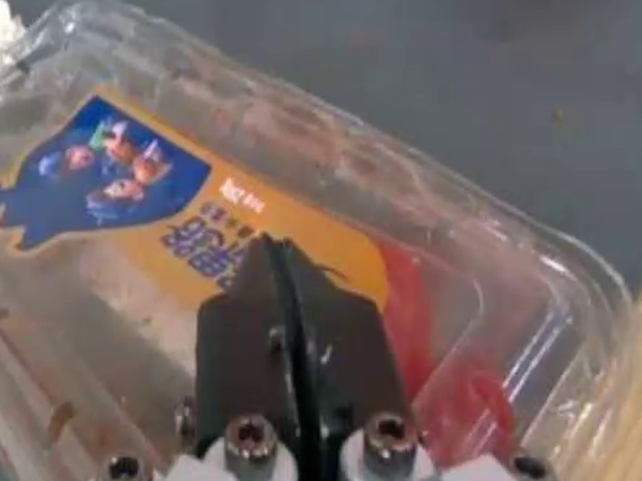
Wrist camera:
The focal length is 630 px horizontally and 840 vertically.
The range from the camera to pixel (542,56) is 0.25m.
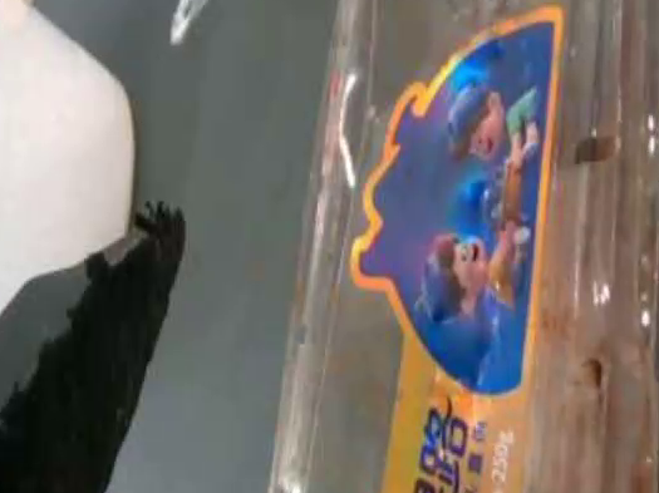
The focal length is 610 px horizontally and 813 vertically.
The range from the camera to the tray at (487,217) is 0.14m.
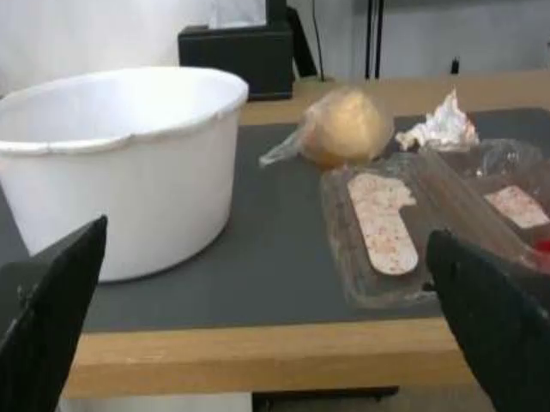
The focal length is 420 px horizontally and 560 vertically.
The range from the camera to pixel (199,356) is 0.26m.
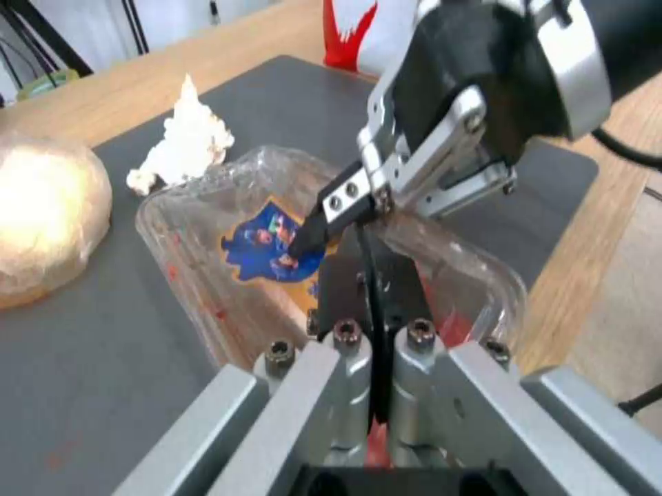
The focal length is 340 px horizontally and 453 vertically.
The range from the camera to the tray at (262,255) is 0.21m.
